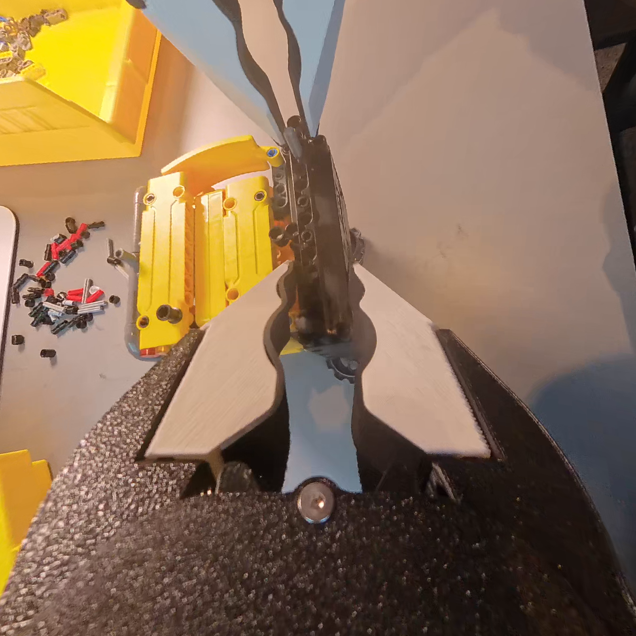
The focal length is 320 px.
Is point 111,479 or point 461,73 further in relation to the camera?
point 461,73

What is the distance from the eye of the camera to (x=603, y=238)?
0.206 m

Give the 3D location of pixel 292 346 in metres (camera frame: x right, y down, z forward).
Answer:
(-0.012, 0.013, 0.152)

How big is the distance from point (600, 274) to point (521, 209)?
0.216ft

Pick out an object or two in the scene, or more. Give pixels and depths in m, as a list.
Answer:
- worktop (460, 167): 0.234 m

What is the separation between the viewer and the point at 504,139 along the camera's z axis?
0.228 meters

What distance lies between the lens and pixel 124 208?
300 mm

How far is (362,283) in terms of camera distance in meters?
0.118

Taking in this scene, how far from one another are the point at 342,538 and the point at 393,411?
0.094 ft

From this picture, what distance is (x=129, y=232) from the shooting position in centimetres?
29.5

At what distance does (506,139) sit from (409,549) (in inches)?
10.93

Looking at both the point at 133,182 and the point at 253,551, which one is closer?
the point at 253,551

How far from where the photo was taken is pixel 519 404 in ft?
0.240

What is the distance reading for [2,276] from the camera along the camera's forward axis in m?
0.317

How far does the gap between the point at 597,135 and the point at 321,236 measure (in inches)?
9.07

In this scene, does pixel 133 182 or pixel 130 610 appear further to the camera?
pixel 133 182

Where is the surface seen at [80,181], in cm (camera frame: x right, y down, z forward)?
(-23.6, -13.7, 31.6)

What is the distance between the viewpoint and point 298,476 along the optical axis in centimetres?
23.6
